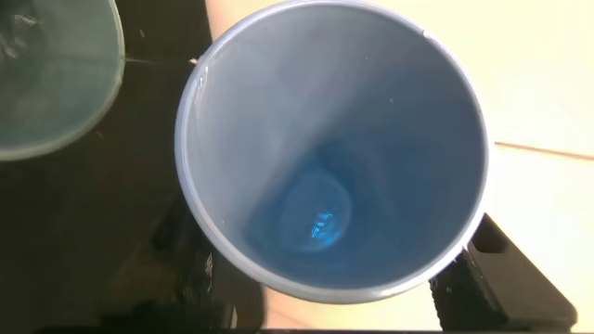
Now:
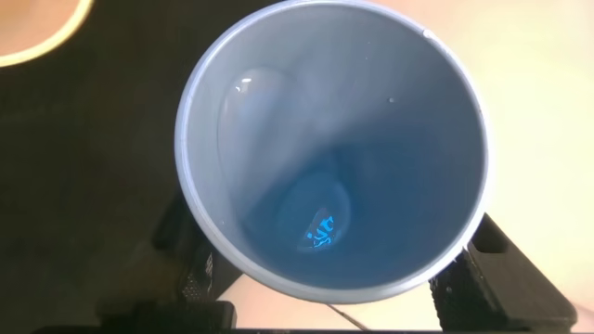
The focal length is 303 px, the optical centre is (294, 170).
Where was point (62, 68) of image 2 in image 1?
out of view
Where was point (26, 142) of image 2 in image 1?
out of view
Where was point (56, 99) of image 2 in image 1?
out of view
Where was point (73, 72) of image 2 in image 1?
out of view
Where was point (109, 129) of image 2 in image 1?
out of view
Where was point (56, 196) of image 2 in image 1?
out of view
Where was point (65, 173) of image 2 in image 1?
out of view
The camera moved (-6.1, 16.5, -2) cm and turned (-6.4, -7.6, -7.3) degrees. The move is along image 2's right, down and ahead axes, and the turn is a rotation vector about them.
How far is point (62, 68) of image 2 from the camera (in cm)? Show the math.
In image 1: out of view, so can't triangulate
Estimated depth ≈ 19.1 cm
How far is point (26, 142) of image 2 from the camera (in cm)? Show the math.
In image 1: out of view, so can't triangulate
Estimated depth ≈ 19.1 cm
